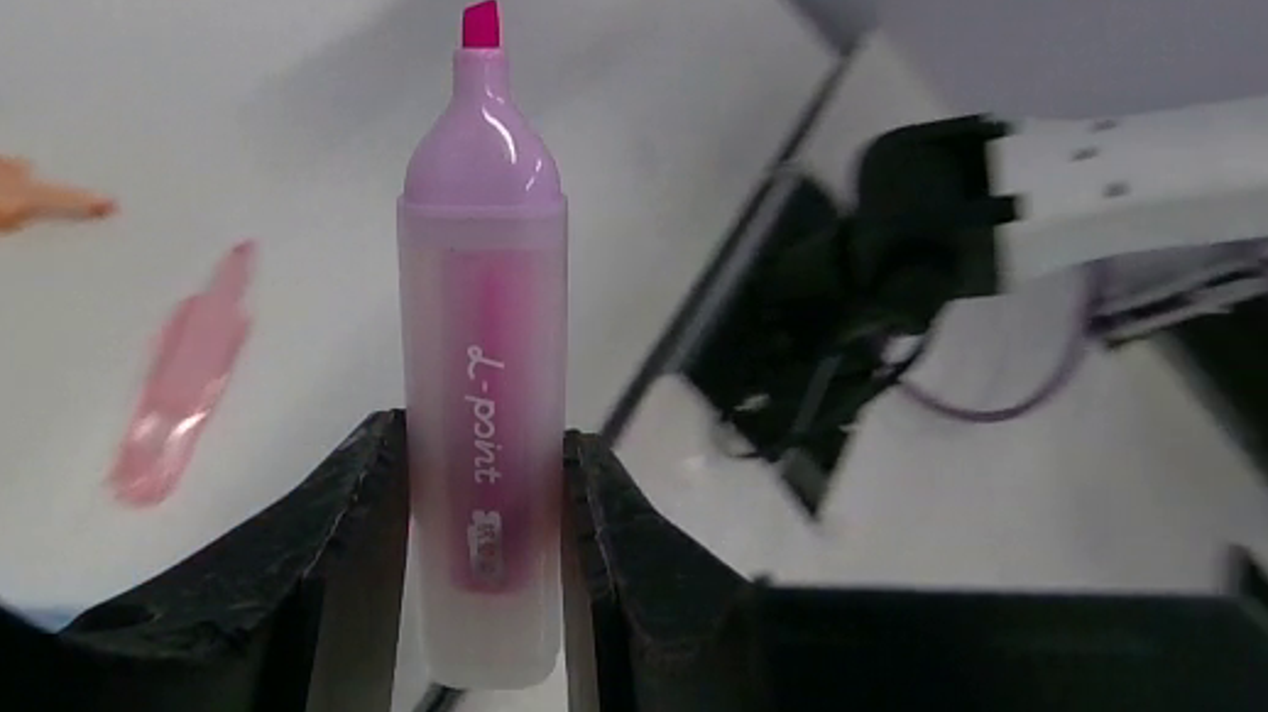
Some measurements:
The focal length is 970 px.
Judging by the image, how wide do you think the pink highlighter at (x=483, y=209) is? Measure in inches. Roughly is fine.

Approximately 1 inch.

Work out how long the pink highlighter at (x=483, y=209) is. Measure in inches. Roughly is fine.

Approximately 4 inches.

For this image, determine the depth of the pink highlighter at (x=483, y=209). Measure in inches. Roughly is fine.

Approximately 5 inches.

